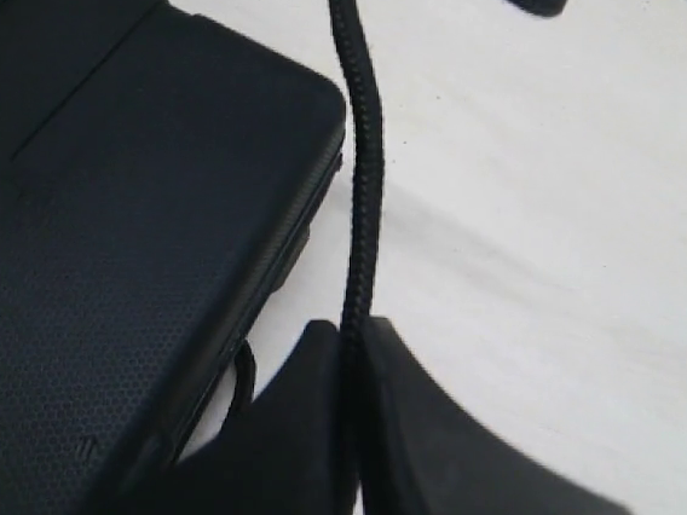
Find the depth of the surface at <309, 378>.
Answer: 92 mm
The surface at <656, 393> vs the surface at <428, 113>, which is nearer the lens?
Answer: the surface at <656, 393>
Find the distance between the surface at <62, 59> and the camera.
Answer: 185 mm
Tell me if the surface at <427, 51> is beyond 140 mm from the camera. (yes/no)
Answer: yes
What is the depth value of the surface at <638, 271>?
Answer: 271 mm
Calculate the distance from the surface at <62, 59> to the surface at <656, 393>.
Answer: 251 mm
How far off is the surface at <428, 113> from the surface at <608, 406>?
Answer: 150 mm
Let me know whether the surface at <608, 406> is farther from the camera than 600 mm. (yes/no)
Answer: no
